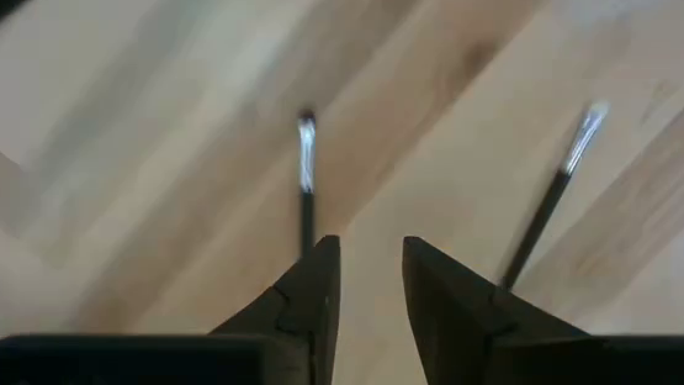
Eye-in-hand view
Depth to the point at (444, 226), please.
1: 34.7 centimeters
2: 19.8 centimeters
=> 2
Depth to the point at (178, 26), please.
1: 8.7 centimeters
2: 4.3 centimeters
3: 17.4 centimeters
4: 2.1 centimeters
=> 3
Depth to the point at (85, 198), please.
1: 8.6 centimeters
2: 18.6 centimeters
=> 2
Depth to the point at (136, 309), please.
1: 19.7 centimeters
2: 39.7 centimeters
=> 1
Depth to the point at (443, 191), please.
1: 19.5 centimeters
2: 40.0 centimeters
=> 1
